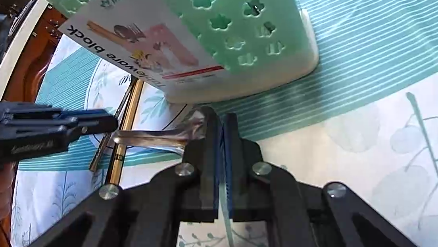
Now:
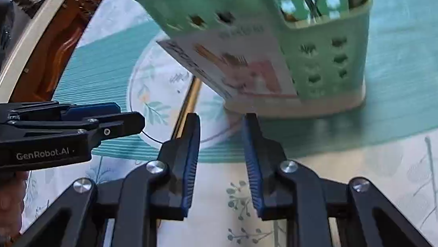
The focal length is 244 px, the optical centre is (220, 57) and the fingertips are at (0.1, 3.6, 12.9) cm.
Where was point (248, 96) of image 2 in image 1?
[175, 79]
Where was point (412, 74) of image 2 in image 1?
[376, 22]
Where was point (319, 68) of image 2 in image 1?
[231, 24]
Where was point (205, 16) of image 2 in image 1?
out of view
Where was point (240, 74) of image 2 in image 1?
[144, 49]
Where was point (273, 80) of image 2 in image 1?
[182, 49]
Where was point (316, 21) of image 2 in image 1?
out of view
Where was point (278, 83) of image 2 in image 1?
[190, 53]
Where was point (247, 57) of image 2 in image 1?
[139, 25]
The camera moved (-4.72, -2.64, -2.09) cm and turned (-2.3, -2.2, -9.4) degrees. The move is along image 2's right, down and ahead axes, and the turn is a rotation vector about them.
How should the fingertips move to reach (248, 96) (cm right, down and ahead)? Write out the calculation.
Match in image 1: (175, 79)
Lens distortion: small
Corrected for the turn = (175, 79) rotated by (2.3, 2.2, 9.4) degrees = (183, 62)
Parallax in x = 183 - 248 = -65 px
Pixels from centre = 183 - 220 = -37 px
Depth = (focal length · move right - pixels from centre · move ahead) / parallax = (244 · (-4.72) - (-37) · (-2.09)) / (-65) = (-1151.68 - 77.33) / (-65) = -1229.01 / (-65) = 18.9 cm
Right of the camera = (x - centre x) · depth / focal length = (248 - 220) · 18.9 / 244 = 2.2 cm
Down from the camera = (y - centre y) · depth / focal length = (96 - 57) · 18.9 / 244 = 3.0 cm
From the fingertips = (right, down, depth) - fingertips = (2.2, 3.0, 18.9) - (0.1, 3.6, 12.9) = (2.1, -0.6, 6.0) cm
Would closing now pinch that exact spot? no
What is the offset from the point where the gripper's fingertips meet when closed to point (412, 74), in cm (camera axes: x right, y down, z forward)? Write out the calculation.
Match in image 1: (376, 22)
Lens distortion: too large to triangulate
Estimated depth ≈ 16.3 cm
Right of the camera ≈ 16.7 cm
Down from the camera ≈ 1.5 cm
From the fingertips = (right, down, depth) - fingertips = (16.7, 1.5, 16.3) - (0.1, 3.6, 12.9) = (16.6, -2.1, 3.4) cm
Would closing now pinch that exact spot? no
